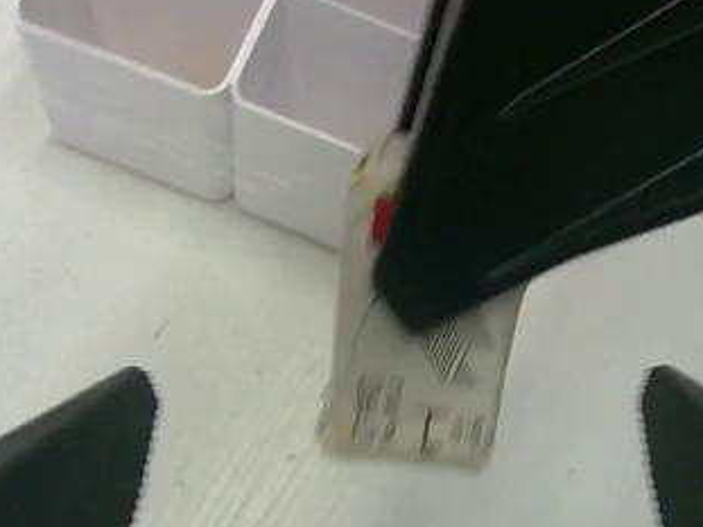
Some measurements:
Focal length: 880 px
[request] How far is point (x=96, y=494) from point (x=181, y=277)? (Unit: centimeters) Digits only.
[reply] 25.7
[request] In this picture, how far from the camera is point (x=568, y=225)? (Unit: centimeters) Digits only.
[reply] 12.6
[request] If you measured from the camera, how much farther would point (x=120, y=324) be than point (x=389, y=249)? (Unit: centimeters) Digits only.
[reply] 24.0
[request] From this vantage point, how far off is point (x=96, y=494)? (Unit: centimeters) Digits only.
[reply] 13.1
